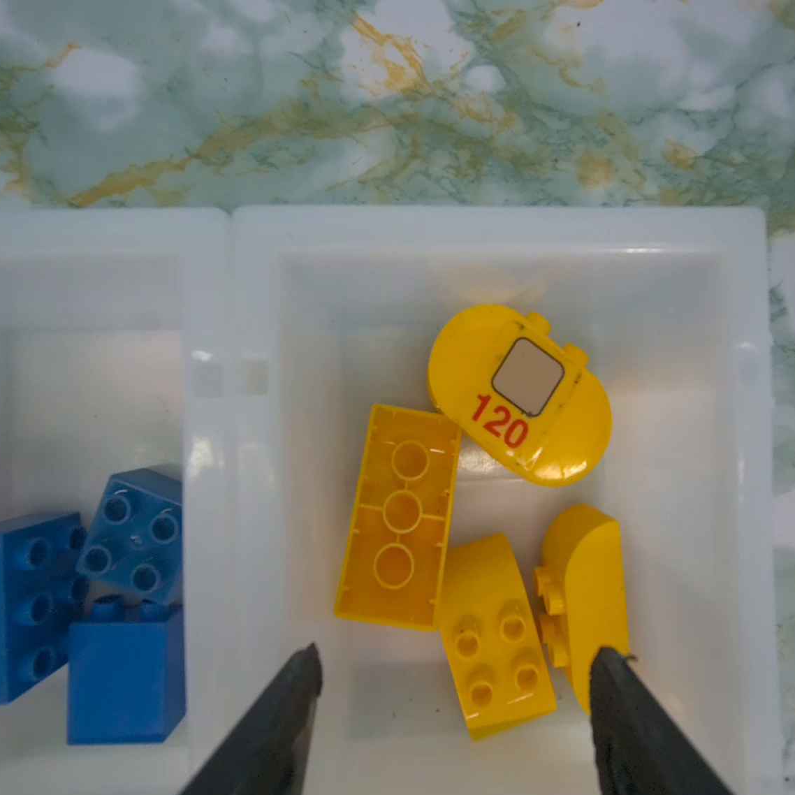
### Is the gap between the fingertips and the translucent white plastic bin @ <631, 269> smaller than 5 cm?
Nope.

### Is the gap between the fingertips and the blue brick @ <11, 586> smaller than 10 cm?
Nope.

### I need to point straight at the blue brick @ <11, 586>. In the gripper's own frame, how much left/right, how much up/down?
13.3 cm left, 2.3 cm down.

